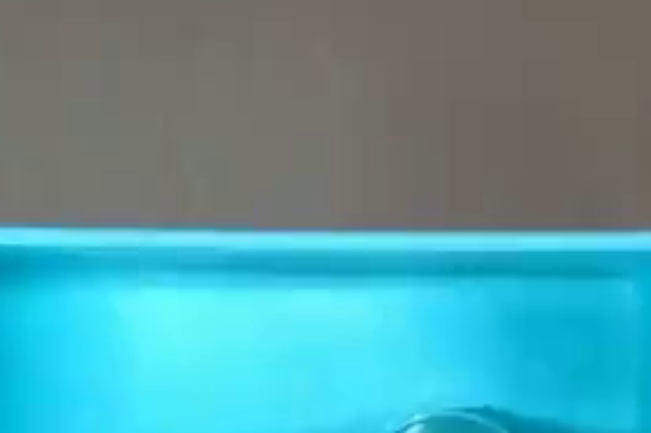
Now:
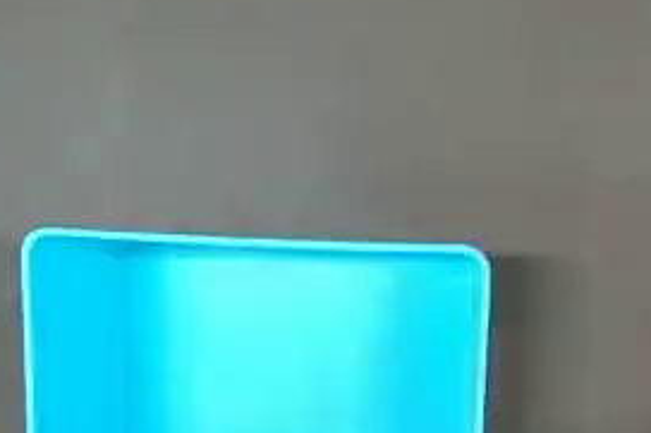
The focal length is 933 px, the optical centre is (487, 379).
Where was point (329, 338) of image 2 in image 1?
[372, 430]
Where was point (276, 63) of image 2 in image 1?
out of view
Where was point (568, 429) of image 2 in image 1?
out of view
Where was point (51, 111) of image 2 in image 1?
out of view
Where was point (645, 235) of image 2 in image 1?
out of view
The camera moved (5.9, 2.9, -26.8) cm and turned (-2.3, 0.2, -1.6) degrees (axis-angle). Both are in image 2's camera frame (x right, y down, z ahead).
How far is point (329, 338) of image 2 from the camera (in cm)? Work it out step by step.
Same point in image 1: (372, 430)
Lens distortion: small
Corrected for the turn = (372, 430) rotated by (2.3, -0.2, 1.6) degrees = (368, 389)
Shift in y = 389 - 338 = 51 px
Pixels from centre = 389 - 379 = 10 px
Depth = (focal length * move down - pixels from centre * move ahead) / shift = (933 * 2.9 - 10 * (-26.8)) / 51 = (2705.7 - (-268)) / 51 = 2973.7 / 51 = 58.3 cm
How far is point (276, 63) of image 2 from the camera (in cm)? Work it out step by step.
Same point in image 1: out of view, so can't triangulate
Depth: about 55.1 cm
